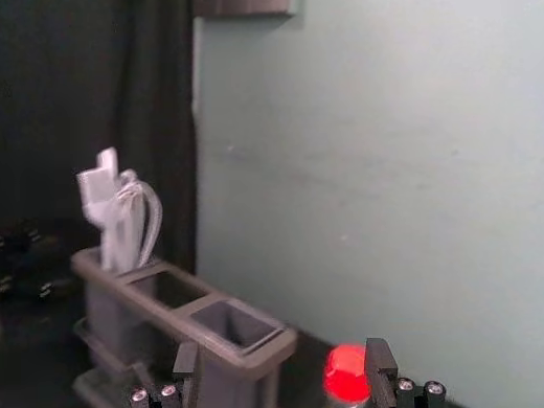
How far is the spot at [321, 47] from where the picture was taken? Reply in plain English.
Its depth is about 812 millimetres.

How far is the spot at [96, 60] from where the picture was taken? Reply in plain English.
Its depth is about 871 millimetres.

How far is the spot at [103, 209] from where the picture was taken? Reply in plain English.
Its depth is about 379 millimetres.

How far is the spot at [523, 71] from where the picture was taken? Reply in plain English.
Its depth is about 635 millimetres.

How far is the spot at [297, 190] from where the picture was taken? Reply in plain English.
Its depth is about 916 millimetres.

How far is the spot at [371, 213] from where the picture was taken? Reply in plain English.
Its depth is about 827 millimetres.

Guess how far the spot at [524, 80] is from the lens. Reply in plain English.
Estimated at 637 millimetres.

